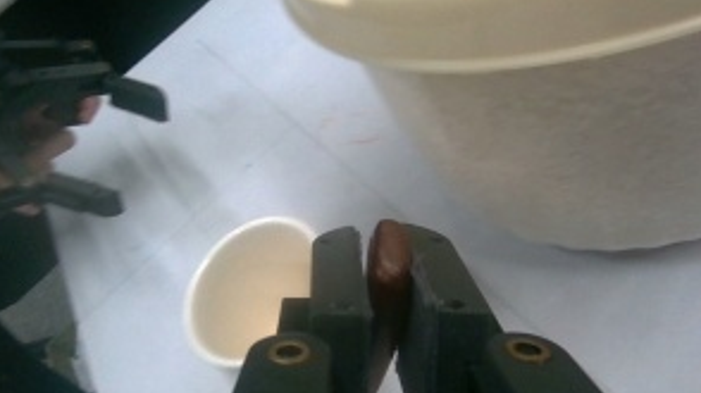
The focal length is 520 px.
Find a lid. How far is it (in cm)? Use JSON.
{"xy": [430, 13], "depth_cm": 10.7}
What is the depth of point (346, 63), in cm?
35.7
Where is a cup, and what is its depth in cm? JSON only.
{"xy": [251, 272], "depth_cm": 22.6}
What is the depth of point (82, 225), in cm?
40.4
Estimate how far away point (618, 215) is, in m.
0.165
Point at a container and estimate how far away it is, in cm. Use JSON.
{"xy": [606, 84], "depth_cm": 11.9}
